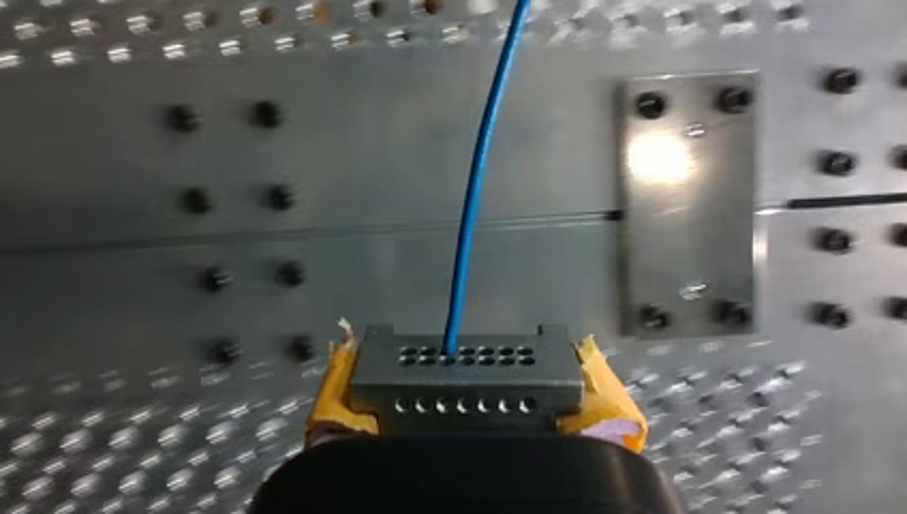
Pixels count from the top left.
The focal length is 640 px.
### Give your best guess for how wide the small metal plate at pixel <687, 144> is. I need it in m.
0.047 metres

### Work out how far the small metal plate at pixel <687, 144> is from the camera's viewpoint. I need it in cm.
23.8 centimetres

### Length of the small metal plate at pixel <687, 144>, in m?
0.098 metres

